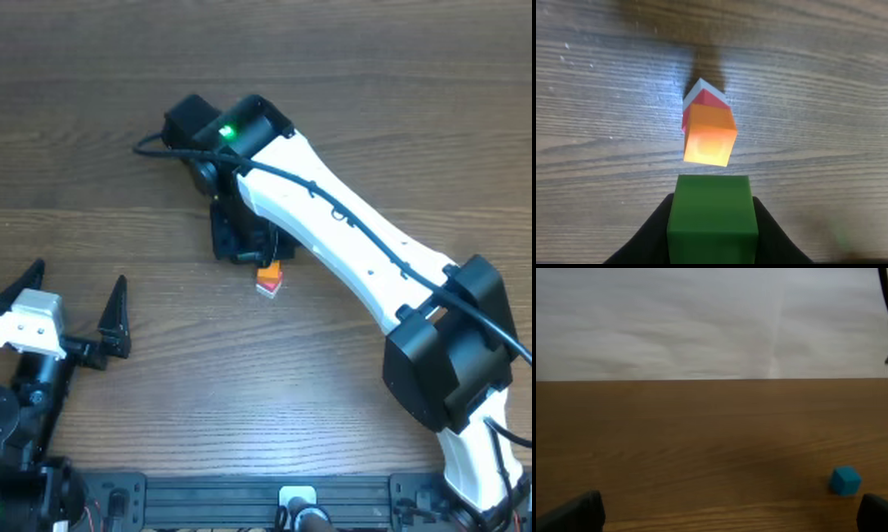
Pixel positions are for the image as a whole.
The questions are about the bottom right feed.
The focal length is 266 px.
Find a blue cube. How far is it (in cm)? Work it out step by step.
Location: (844, 480)
Opposite edges: (838, 495), (852, 466)
Size in pixels = √((852 − 838)² + (495 − 466)²) = 32 px
True size ≈ 4.4 cm
Distance from the camera = focal length × true size ÷ size in pixels = 266 × 4.4 ÷ 32 = 36.6 cm
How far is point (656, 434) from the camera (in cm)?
43.4
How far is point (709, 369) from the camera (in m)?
0.631
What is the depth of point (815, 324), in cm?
62.6
